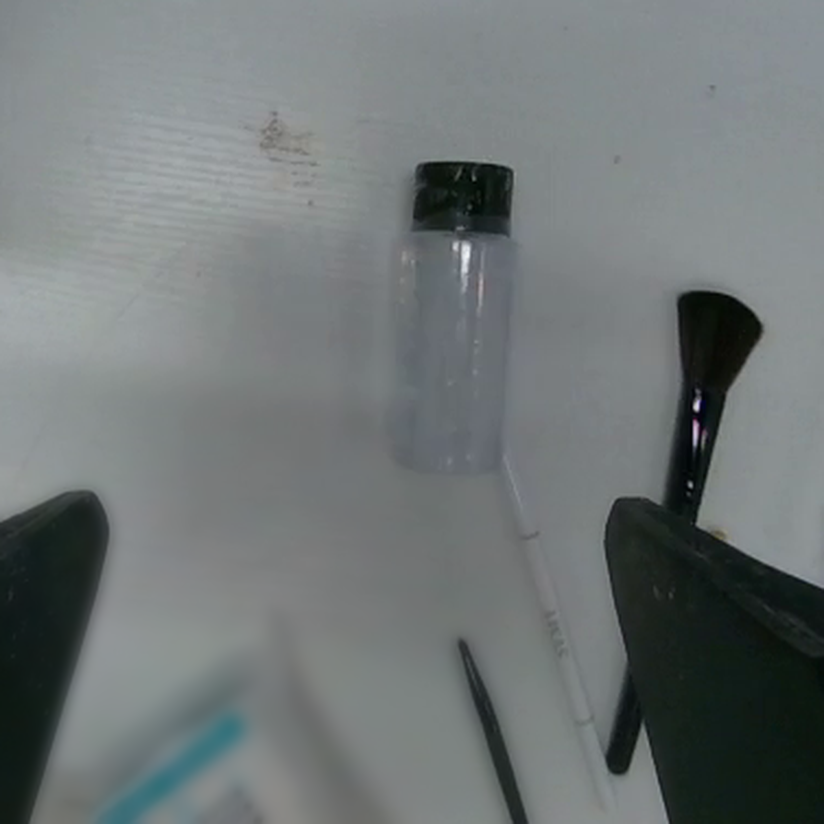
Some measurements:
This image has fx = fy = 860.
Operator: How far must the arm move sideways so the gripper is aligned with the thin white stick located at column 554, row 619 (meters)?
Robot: 0.063 m right.
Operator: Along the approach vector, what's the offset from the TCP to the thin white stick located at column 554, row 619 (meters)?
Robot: 0.052 m.
